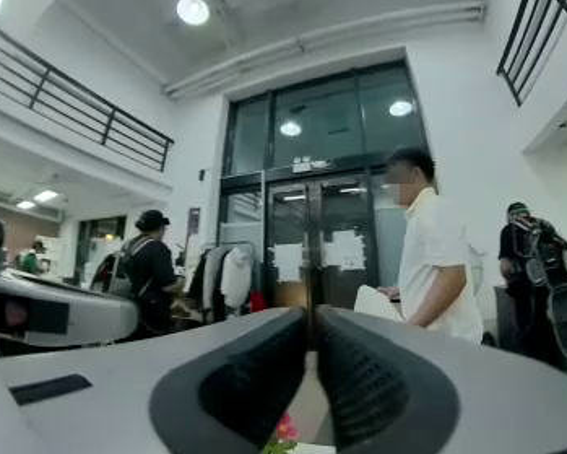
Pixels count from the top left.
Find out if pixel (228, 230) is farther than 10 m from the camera Nope
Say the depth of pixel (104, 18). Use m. Around 3.4 m
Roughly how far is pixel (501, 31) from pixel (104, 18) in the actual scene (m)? Around 7.2 m
